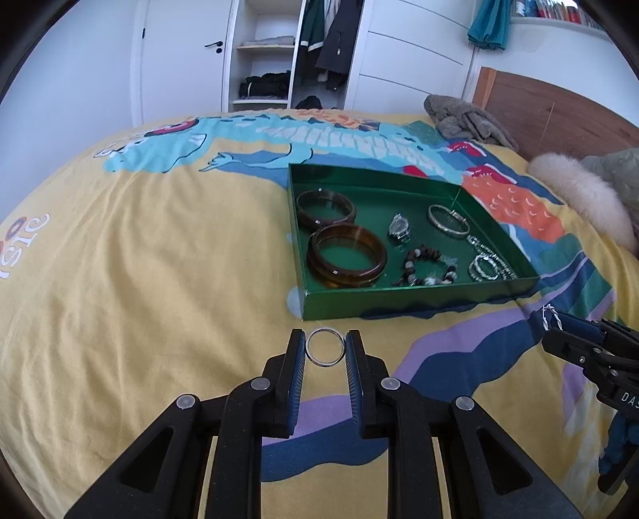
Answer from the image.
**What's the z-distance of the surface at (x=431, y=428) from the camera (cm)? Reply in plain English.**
The surface at (x=431, y=428) sits about 6.0 cm away.

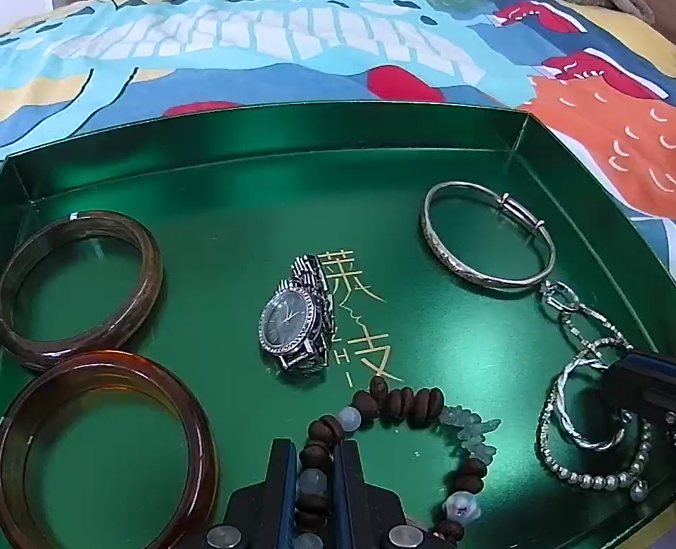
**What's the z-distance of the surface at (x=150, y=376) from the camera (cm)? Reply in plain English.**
The surface at (x=150, y=376) sits about 12.0 cm away.

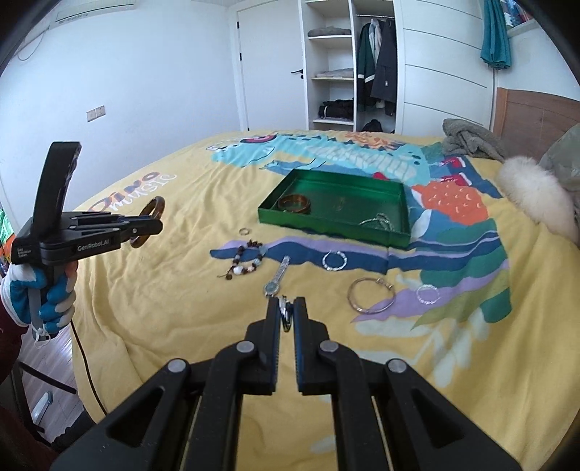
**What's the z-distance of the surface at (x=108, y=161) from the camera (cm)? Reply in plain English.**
The surface at (x=108, y=161) sits about 131.4 cm away.

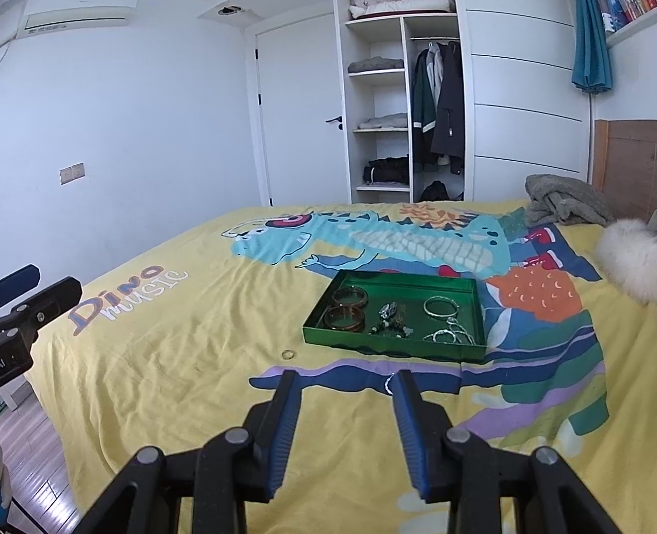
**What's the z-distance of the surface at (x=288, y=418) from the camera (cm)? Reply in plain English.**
The surface at (x=288, y=418) sits about 9.0 cm away.

